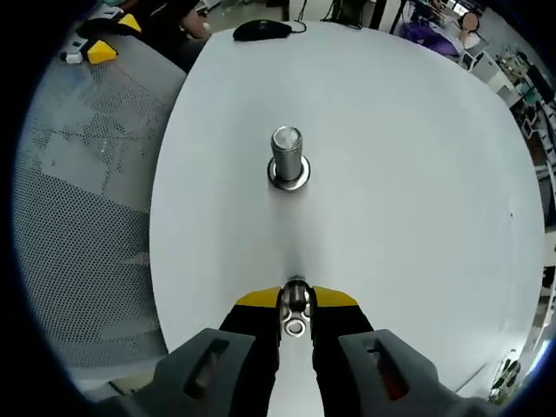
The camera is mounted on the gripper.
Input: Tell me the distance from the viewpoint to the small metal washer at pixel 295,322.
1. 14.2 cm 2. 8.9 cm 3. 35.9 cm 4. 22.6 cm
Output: 1.
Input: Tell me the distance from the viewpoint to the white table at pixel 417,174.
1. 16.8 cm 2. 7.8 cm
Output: 1.
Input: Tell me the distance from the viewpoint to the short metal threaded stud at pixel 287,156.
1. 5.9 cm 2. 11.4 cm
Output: 2.
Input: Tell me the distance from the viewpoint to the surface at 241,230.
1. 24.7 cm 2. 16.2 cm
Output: 2.
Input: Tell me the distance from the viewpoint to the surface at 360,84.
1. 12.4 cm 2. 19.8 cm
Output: 2.
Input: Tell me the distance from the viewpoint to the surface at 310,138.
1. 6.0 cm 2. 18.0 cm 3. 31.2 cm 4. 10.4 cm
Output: 2.
